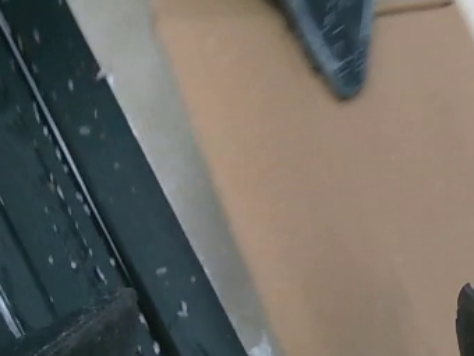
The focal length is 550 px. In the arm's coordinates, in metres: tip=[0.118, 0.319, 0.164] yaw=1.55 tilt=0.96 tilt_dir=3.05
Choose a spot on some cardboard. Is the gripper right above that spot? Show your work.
Cardboard: at (374, 203)
Where the gripper would land: (290, 296)
Offset right in the image ≈ 0.029 m
Offset up in the image ≈ 0.031 m
Image right, in the arm's axes = (cos(yaw), sin(yaw)) = (cos(1.55), sin(1.55)) = (0.021, 1.000)
Image up, in the arm's axes = (-sin(yaw), cos(yaw)) = (-1.000, 0.021)
Move = offset right × image right + offset up × image up = 0.029 × (0.021, 1.000) + 0.031 × (-1.000, 0.021) = (-0.030, 0.030) m
New position = tip + move = (0.118, 0.319) + (-0.030, 0.030) = (0.088, 0.349) m
Distance to move = √((-0.030)² + 0.030²) = 0.042 m
Lined up (within 0.02 m)? 0.042 ≥ 0.02, so no
